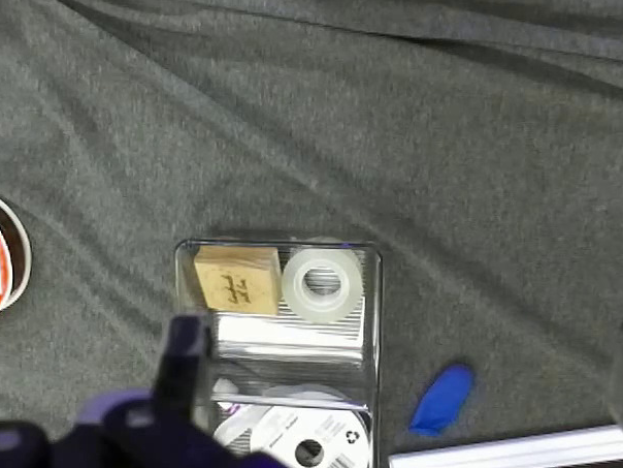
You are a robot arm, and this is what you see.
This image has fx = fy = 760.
Estimate the white tape roll at (321, 307)'s real width, not how big it looks in the image.
~53 millimetres
How far away from the viewer does the white tape roll at (321, 307) sit?
~511 millimetres
